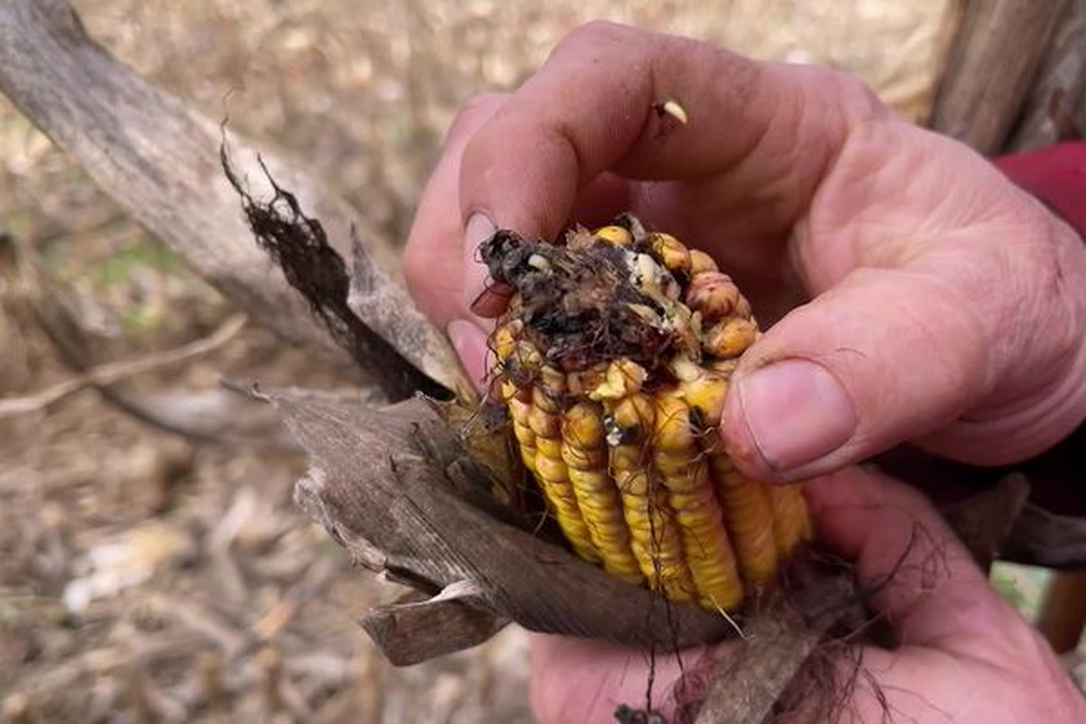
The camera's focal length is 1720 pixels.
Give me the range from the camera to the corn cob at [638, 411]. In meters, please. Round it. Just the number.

0.25

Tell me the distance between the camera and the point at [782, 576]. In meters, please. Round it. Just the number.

0.31

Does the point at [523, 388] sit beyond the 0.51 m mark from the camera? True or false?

false

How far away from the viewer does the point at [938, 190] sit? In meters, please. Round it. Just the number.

0.33

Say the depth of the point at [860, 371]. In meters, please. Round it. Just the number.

0.27

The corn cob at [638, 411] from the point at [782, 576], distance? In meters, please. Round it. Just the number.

0.08

